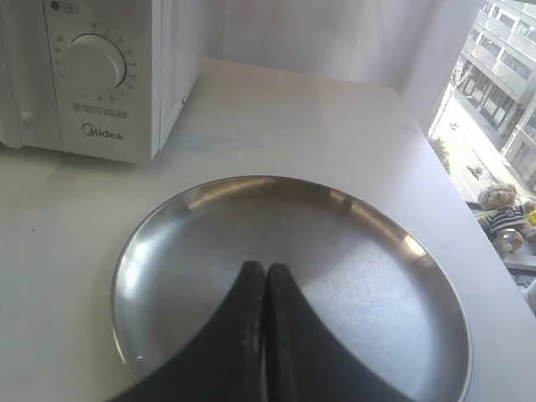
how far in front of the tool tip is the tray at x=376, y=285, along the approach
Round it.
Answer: Estimated 0.19m.
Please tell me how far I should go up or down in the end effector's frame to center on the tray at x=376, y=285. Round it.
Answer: You'd move 0.13m down.
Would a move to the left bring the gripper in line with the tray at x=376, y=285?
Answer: No.
